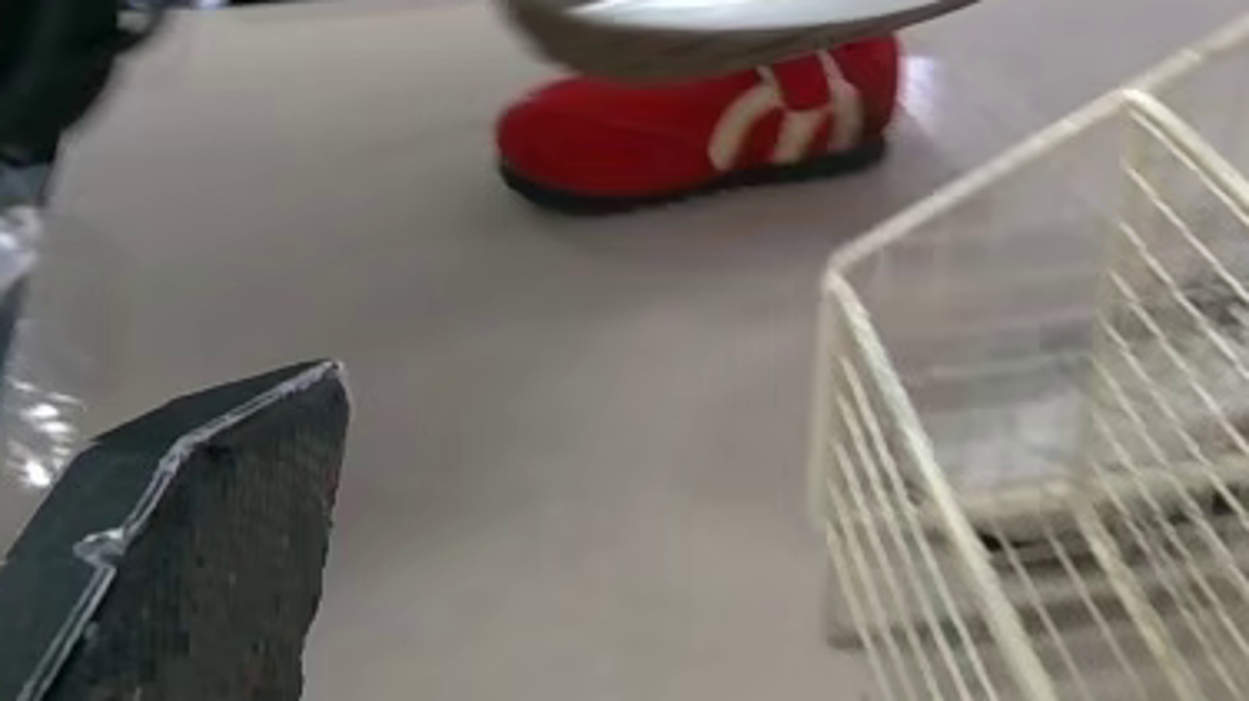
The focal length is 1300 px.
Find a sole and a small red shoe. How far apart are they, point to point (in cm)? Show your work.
Sole: pixel (871, 151), depth: about 48.6 cm
Small red shoe: pixel (592, 147), depth: about 45.9 cm
Difference across the image: about 10.2 cm
Depth difference = 48.6 - 45.9 = 2.7 cm
Straight-line distance = sqrt(difference across the image^2 + depth difference^2) = sqrt(10.2^2 + 2.7^2) = 10.6 cm
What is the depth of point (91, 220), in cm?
45.7
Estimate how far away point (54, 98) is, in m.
0.322
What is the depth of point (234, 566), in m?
0.080
